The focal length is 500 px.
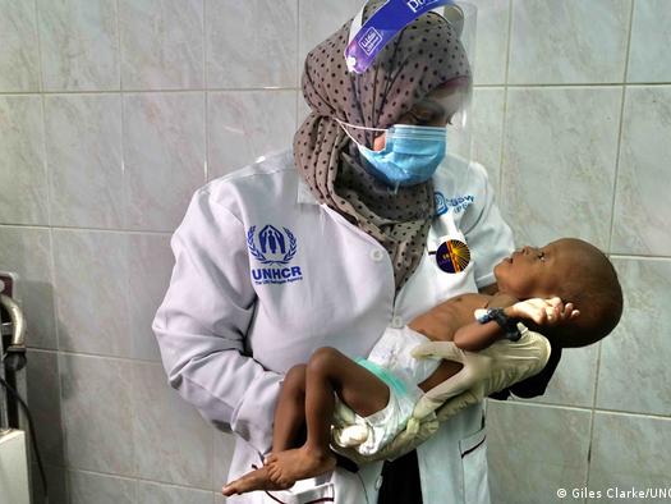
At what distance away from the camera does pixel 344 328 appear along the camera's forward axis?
3.12 feet

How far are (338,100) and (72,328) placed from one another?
1.42m

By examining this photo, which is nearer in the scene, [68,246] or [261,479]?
[261,479]

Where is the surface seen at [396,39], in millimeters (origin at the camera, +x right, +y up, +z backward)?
(110, 379, -884)

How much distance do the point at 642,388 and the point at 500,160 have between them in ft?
2.53

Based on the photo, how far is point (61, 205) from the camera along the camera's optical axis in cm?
179

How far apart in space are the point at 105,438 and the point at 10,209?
89cm

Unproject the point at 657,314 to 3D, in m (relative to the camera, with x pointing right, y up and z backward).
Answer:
(0.90, -0.17, -1.35)

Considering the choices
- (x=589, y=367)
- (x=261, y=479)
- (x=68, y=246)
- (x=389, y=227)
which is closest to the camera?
(x=261, y=479)

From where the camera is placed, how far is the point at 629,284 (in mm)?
1362

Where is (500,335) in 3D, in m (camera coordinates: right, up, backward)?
(0.27, -0.14, -0.80)

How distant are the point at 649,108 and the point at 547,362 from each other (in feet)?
2.62

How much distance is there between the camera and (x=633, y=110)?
1290 mm

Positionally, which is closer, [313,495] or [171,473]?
[313,495]

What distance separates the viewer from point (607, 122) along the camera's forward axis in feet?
4.31

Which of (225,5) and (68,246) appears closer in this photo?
(225,5)

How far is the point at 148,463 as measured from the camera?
184 cm

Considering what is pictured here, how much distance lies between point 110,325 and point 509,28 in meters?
1.61

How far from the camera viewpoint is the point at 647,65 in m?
1.26

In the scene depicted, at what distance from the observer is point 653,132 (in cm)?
129

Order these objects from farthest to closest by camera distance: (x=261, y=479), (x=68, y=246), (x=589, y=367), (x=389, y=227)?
1. (x=68, y=246)
2. (x=589, y=367)
3. (x=389, y=227)
4. (x=261, y=479)

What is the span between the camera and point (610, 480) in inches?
57.2

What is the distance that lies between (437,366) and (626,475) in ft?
3.20
